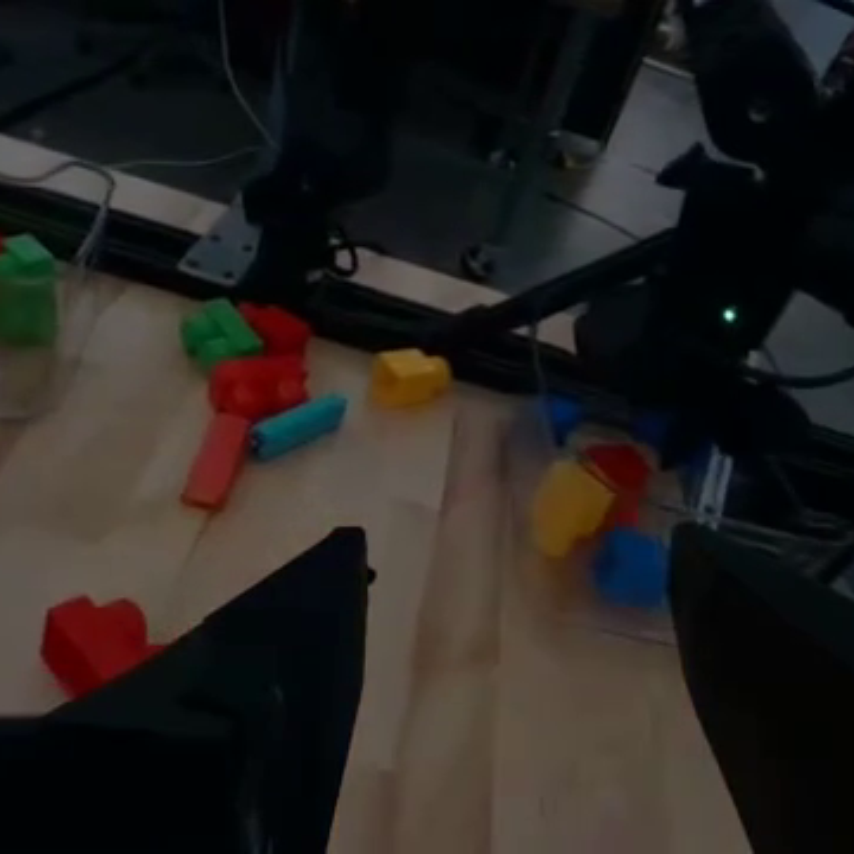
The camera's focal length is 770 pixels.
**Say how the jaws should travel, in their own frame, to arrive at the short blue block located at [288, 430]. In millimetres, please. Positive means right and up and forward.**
(-124, -115, 380)

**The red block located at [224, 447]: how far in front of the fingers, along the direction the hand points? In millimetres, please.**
355

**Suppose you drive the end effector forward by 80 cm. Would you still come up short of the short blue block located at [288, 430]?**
No

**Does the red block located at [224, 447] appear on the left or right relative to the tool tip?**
left

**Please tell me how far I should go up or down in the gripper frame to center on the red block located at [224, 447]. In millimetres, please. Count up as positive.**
-118

